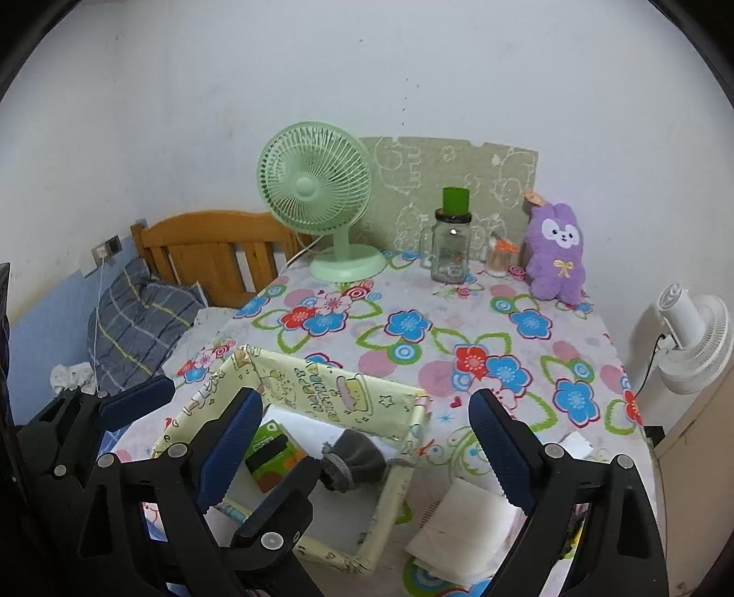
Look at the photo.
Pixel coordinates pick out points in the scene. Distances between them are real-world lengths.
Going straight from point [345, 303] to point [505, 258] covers 353 millimetres.
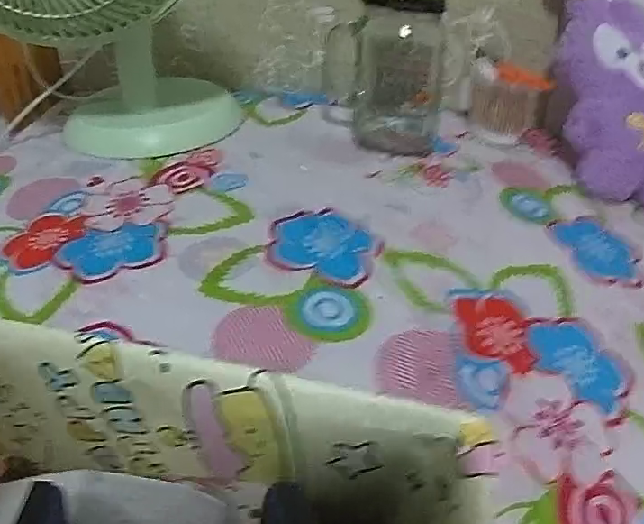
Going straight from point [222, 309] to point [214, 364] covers 169 millimetres.
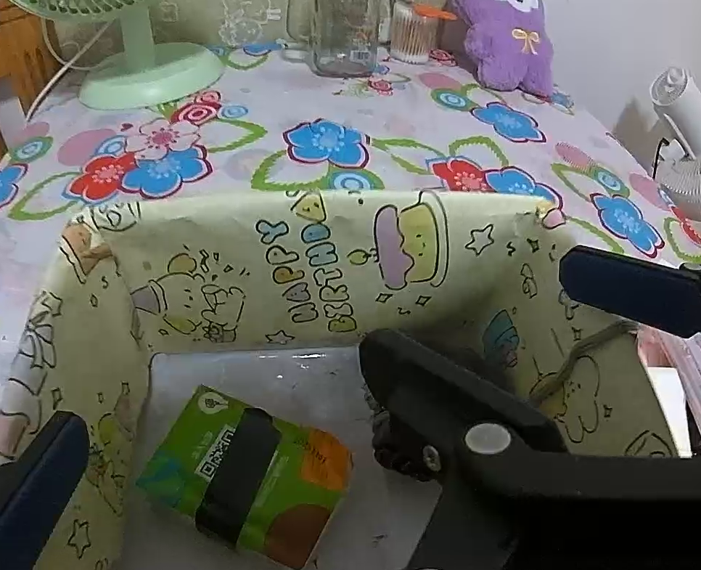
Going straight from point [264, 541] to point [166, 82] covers 445 millimetres.
